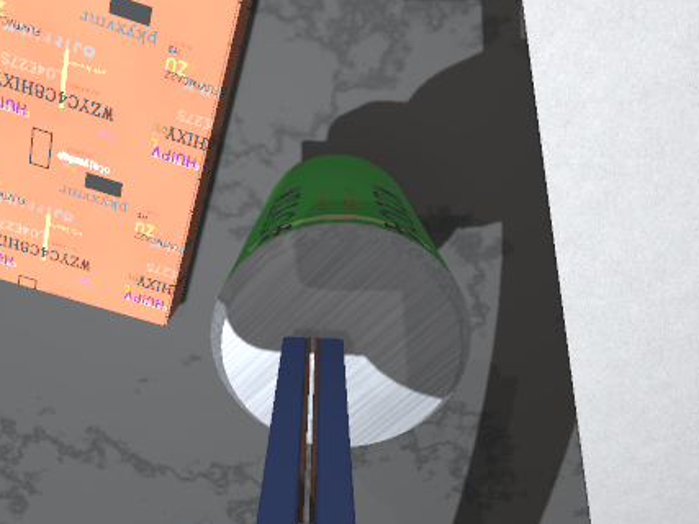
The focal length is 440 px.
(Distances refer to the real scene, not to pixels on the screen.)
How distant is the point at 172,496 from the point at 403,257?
0.906ft

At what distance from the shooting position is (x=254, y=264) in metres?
0.113

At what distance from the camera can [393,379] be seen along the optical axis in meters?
0.127

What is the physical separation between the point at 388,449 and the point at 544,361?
0.108 m

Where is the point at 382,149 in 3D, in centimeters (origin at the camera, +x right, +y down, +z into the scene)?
(1.5, -5.5, 20.9)

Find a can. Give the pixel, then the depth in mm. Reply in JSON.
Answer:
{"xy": [346, 293], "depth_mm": 116}

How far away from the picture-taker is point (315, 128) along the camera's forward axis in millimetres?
204

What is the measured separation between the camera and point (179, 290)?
0.226 metres

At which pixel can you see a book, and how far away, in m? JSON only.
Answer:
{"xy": [64, 54], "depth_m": 0.166}

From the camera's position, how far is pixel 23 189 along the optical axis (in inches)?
7.39

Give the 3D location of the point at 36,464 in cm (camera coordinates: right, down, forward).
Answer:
(-20.5, 13.1, 28.2)

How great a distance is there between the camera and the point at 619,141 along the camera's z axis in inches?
39.39

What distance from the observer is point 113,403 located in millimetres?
264

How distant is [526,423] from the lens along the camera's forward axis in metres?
0.280
